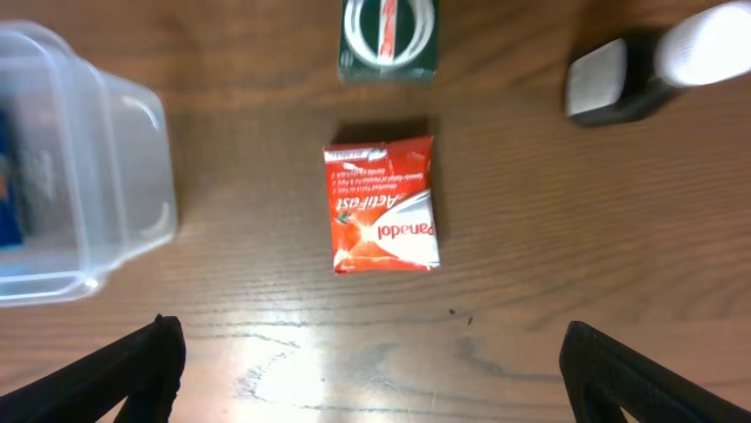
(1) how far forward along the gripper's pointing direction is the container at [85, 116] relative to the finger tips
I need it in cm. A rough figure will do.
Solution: 20
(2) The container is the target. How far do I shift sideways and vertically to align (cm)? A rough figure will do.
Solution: 21 to the left, 2 up
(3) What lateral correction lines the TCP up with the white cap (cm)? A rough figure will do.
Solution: 14 to the right
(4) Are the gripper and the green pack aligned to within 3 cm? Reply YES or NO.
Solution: NO.
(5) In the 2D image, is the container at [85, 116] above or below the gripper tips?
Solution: Above.
